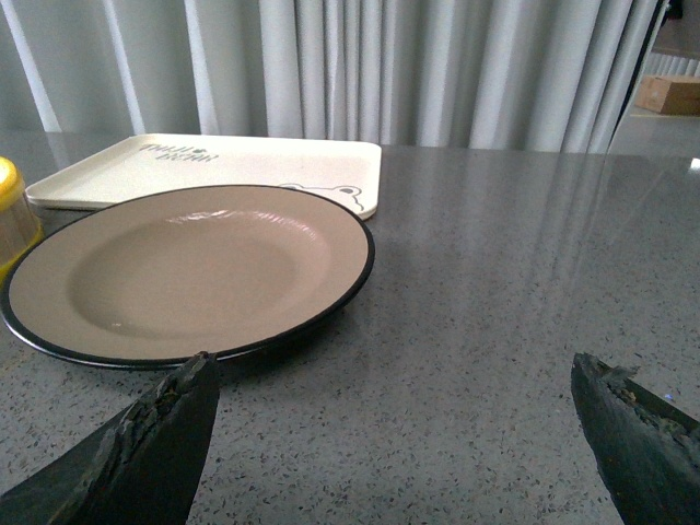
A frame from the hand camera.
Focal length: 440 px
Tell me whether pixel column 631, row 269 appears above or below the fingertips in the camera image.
above
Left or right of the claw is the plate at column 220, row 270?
left
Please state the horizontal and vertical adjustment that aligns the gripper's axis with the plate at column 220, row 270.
left 10.5 cm and down 9.3 cm
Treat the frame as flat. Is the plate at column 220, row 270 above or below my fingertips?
above
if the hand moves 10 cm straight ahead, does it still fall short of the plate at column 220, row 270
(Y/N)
Y
